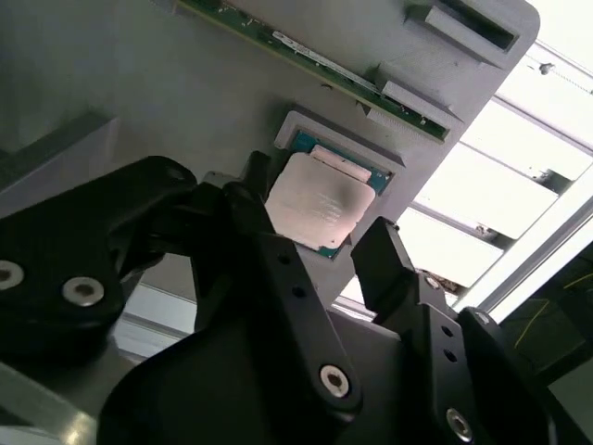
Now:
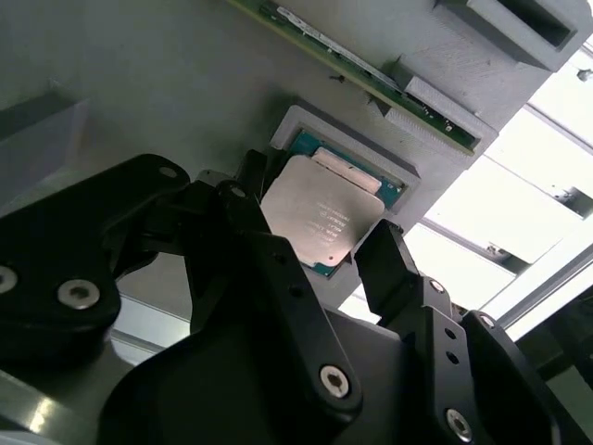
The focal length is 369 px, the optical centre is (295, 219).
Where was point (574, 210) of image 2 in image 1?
[550, 189]
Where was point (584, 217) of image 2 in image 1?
[559, 194]
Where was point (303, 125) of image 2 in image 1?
[300, 127]
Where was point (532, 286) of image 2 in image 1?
[518, 261]
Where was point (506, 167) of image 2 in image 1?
[483, 153]
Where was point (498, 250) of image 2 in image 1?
[486, 230]
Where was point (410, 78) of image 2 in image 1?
[385, 82]
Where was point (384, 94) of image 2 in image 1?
[364, 97]
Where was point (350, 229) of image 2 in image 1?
[347, 214]
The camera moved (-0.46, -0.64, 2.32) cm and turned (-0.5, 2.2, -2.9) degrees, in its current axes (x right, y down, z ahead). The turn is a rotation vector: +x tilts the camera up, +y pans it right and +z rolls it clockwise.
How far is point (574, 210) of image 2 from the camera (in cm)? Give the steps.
In image 1: (550, 189)
Lens distortion: small
With the camera's turn undone = (550, 189) rotated by (0.5, -2.2, 2.9) degrees = (531, 199)
Shift in x = 531 − 574 = -43 px
Pixels from centre = 531 − 295 = 236 px
Depth = (focal length × move right − pixels from centre × move ahead) / shift = (369 × (-0.46) − 236 × 2.32) / (-43) = (-169.74 − 547.52) / (-43) = -717.26 / (-43) = 16.7 cm
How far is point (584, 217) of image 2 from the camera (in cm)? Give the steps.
In image 1: (559, 194)
Lens distortion: small
With the camera's turn undone = (559, 194) rotated by (0.5, -2.2, 2.9) degrees = (539, 204)
Shift in x = 539 − 584 = -45 px
Pixels from centre = 539 − 295 = 244 px
Depth = (focal length × move right − pixels from centre × move ahead) / shift = (369 × (-0.46) − 244 × 2.32) / (-45) = (-169.74 − 566.08) / (-45) = -735.82 / (-45) = 16.4 cm
